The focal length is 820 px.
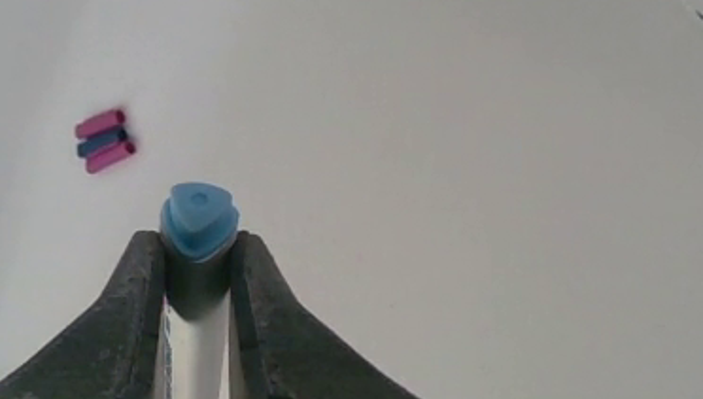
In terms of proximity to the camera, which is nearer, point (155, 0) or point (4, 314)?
point (155, 0)

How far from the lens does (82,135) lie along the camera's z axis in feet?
1.824

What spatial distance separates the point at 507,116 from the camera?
0.408 metres

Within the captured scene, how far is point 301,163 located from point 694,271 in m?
0.203

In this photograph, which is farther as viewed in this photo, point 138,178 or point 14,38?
point 14,38

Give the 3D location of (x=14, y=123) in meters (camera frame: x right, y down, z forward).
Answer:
(-0.269, -0.060, 0.615)

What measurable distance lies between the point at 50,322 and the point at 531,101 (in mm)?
363

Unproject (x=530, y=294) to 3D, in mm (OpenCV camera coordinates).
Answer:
(79, 42, 393)

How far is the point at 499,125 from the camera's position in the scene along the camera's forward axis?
41.0cm

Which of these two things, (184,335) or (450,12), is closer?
(184,335)

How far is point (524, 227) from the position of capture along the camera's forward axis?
398 mm

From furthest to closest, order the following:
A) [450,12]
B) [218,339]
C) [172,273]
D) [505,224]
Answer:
[450,12], [505,224], [218,339], [172,273]

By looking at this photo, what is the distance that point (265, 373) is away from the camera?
0.086 meters

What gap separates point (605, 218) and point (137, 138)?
11.98 inches

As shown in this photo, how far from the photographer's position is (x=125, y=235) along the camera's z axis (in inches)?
20.97

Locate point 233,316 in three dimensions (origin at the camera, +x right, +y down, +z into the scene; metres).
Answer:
(-0.019, 0.018, 0.128)

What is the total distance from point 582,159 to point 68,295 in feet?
1.160

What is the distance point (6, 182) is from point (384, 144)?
1.097 feet

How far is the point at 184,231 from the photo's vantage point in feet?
0.426

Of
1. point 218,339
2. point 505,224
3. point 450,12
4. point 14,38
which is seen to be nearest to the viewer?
point 218,339

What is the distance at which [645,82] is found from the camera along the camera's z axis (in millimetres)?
379

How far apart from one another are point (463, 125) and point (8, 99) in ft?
1.284

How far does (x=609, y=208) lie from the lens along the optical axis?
1.246 feet
